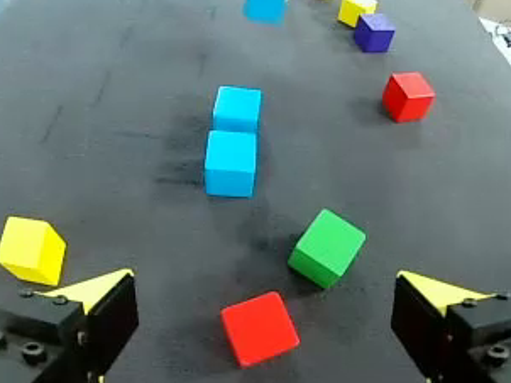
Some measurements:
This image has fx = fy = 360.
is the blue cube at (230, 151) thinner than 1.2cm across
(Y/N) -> N
